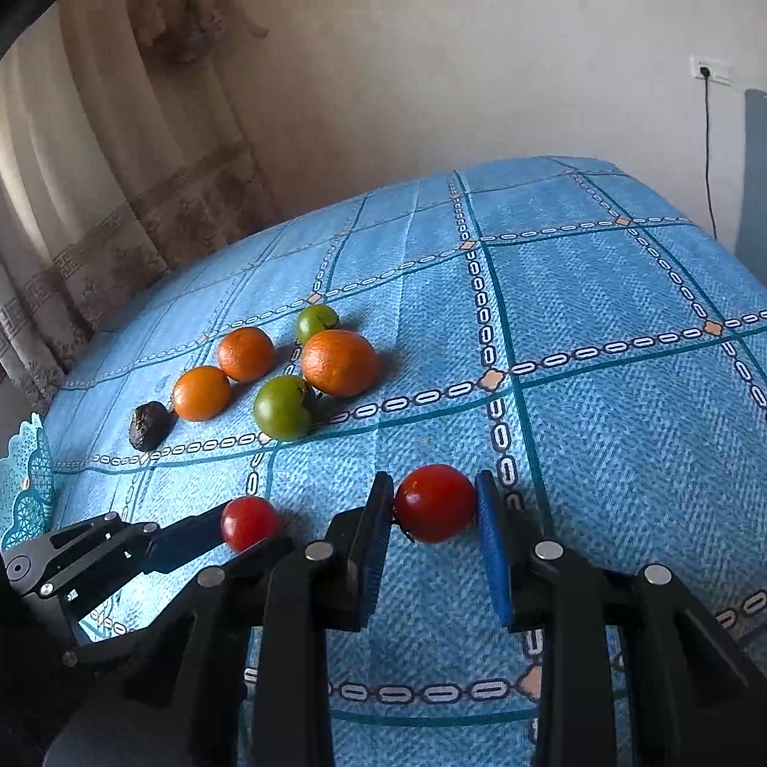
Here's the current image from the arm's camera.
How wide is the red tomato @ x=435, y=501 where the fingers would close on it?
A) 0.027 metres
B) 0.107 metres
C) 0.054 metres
A)
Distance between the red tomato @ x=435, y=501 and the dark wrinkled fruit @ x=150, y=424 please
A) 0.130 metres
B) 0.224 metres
B)
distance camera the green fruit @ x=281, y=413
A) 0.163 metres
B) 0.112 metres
A)
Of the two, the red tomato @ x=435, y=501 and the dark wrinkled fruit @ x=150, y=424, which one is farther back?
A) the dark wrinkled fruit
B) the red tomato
A)
